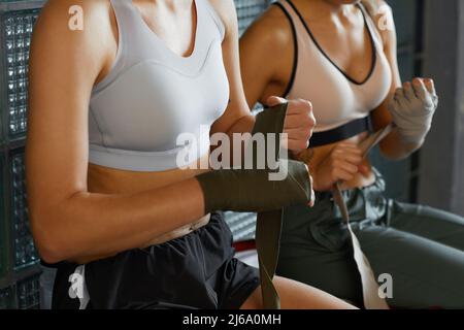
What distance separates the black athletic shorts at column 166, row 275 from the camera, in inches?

80.0 in, roughly.

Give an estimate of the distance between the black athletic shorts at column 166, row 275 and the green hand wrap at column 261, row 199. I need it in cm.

Roughly 22.0 cm in a straight line.

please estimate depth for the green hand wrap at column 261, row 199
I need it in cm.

It's 193.9 cm away.

